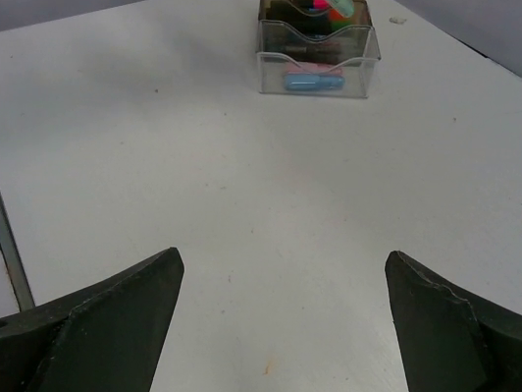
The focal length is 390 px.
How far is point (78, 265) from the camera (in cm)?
35.9
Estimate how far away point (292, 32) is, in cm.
53.7
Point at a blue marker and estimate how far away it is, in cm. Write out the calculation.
Pixel: (295, 83)
Endpoints: (285, 82), (343, 82)
Apparent span = 343 − 285 = 58 px
True span ≈ 8.3 cm
Depth = focal length × true span / apparent span = 390 × 8.3 / 58 = 55.8 cm
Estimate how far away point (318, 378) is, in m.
0.315
